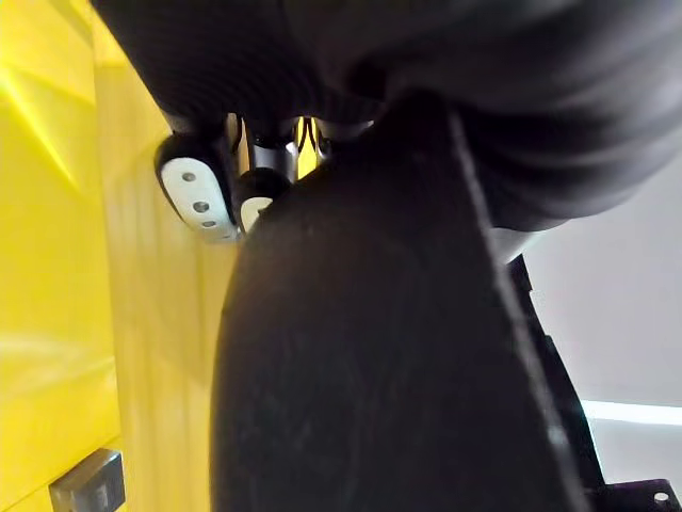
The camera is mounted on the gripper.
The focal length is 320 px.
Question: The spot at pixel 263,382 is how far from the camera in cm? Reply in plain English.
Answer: From the viewpoint of this photo, the spot at pixel 263,382 is 6.7 centimeters away.

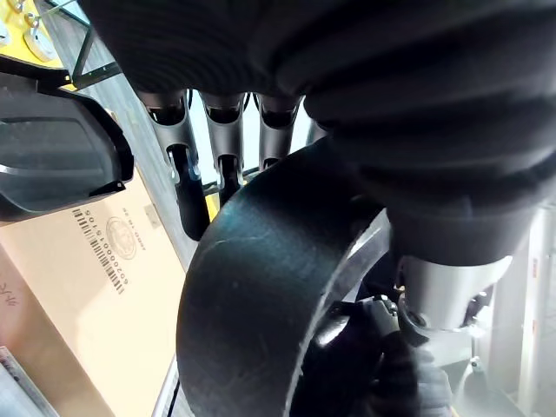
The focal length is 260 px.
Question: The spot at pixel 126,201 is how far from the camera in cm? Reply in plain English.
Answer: From the viewpoint of this photo, the spot at pixel 126,201 is 38.8 centimeters away.

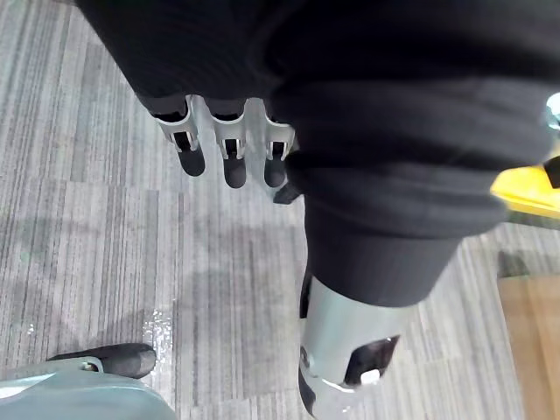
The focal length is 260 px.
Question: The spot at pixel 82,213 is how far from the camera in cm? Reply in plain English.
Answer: From the viewpoint of this photo, the spot at pixel 82,213 is 55.7 centimeters away.

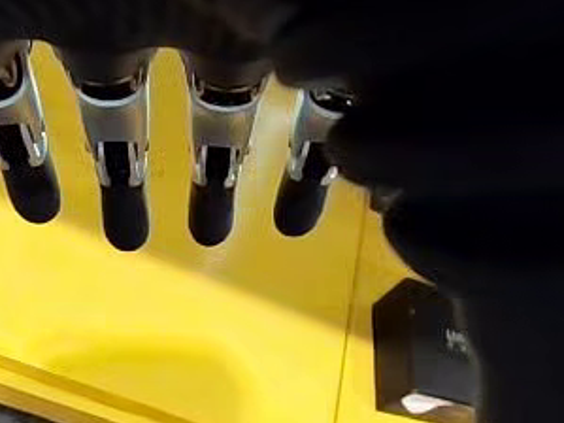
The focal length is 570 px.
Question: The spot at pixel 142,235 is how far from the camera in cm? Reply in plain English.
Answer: From the viewpoint of this photo, the spot at pixel 142,235 is 17.9 centimeters away.

